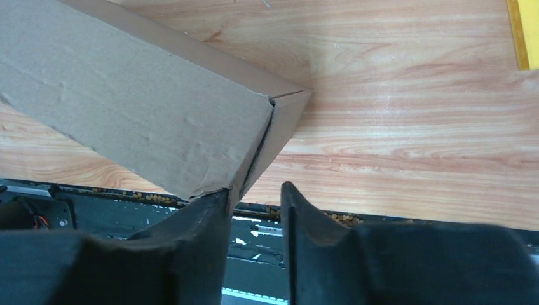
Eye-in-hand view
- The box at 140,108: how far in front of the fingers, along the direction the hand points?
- About 0.8 in along the axis.
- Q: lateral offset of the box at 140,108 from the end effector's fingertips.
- About 2.2 in left, I think.
